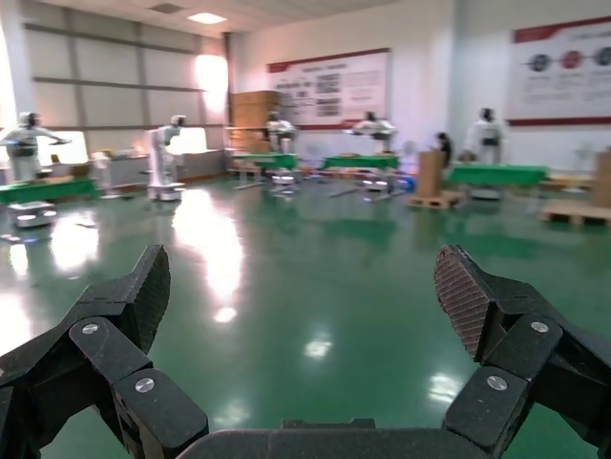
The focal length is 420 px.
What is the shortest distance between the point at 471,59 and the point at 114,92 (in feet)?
21.665

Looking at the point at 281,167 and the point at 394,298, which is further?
the point at 281,167

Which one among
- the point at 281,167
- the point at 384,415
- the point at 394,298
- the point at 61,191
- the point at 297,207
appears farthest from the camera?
the point at 281,167

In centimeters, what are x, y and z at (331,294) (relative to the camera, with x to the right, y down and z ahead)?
(19.8, 50.3, 327.3)

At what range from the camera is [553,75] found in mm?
7394

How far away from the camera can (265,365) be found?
7.603ft

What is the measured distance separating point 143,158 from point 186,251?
12.503 feet

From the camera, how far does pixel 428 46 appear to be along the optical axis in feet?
26.706

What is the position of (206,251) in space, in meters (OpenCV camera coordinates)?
(-1.012, 0.219, 4.187)

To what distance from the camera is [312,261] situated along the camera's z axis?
155.73 inches

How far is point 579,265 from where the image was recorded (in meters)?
4.063

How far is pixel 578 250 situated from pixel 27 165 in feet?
20.510

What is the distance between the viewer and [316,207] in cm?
620.6

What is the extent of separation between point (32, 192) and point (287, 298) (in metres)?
3.249

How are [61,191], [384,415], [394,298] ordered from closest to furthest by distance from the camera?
[384,415] → [394,298] → [61,191]

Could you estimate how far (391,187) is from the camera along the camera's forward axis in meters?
7.310

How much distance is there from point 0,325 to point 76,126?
5.289m

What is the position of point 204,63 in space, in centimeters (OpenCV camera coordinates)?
(-228.4, -374.2, 927.0)

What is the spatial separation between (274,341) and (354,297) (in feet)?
2.915

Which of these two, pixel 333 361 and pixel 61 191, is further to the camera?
pixel 61 191

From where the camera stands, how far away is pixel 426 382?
2251 mm

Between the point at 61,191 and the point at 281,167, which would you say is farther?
the point at 281,167

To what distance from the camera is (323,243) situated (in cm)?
453.8
